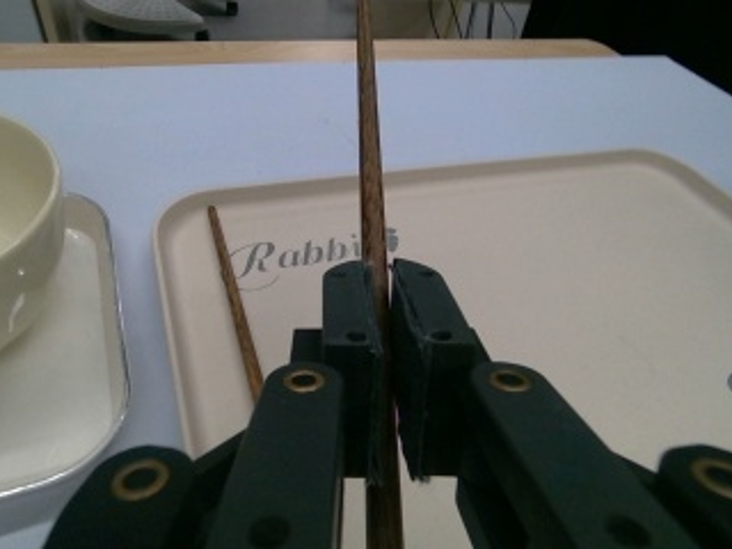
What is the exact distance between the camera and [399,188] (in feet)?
1.036

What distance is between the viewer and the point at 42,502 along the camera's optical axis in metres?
0.159

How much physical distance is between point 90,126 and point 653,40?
4.297 ft

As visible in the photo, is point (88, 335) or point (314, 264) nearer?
point (88, 335)

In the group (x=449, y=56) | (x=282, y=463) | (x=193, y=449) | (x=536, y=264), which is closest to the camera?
(x=282, y=463)

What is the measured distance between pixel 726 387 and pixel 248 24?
204.4 cm

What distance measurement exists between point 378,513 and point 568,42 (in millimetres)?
695

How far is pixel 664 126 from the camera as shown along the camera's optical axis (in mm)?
458

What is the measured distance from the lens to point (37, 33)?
3.766 ft

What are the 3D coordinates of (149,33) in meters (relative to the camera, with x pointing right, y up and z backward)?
(-0.728, 0.812, -1.608)

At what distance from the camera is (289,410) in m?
0.063

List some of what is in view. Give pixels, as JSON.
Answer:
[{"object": "dark wooden chopstick", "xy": [367, 138]}]

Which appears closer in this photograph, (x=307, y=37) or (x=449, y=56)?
(x=449, y=56)

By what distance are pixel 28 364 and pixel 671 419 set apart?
0.277 metres

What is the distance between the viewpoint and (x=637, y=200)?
0.360 metres

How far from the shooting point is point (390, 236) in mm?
284

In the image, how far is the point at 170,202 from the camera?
9.95 inches

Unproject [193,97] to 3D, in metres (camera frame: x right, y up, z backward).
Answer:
(-0.127, 0.130, -0.355)
